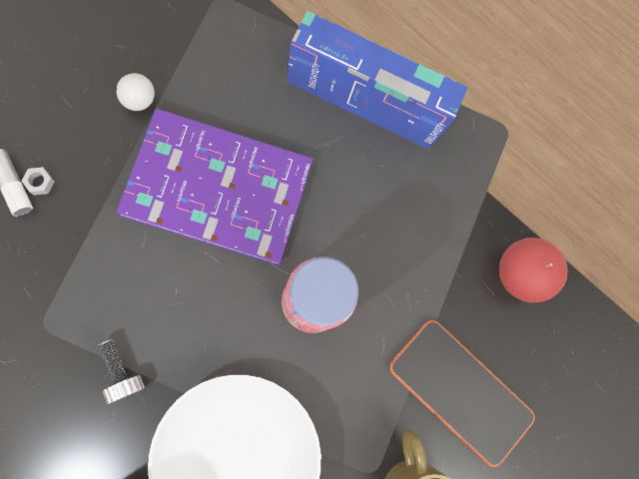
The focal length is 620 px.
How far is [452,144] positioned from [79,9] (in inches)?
18.04

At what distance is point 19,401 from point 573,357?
23.39 inches

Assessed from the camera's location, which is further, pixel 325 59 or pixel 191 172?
pixel 191 172

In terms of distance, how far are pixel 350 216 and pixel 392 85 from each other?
0.499 ft

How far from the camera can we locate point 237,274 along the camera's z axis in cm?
66.7

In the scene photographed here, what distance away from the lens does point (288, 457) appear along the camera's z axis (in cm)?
63.0

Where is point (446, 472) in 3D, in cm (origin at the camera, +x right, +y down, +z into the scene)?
(13.5, 24.8, 65.3)

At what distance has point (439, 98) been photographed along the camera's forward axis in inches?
24.62

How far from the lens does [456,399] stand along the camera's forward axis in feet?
2.160

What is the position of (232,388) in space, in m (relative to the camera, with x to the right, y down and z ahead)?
(-0.089, 0.152, 0.625)

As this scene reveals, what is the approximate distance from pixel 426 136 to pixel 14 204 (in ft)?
1.463

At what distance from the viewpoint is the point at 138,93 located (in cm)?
65.7

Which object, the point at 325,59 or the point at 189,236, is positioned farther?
the point at 189,236

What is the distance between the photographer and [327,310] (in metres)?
0.546

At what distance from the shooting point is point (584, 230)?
168.6 centimetres

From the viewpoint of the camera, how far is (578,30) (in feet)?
5.900

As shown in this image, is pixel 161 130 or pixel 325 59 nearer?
pixel 325 59

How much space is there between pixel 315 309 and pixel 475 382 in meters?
0.229

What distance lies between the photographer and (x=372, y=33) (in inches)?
68.07

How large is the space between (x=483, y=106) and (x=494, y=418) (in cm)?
123.5

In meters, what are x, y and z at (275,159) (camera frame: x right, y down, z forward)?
(-0.049, -0.089, 0.678)
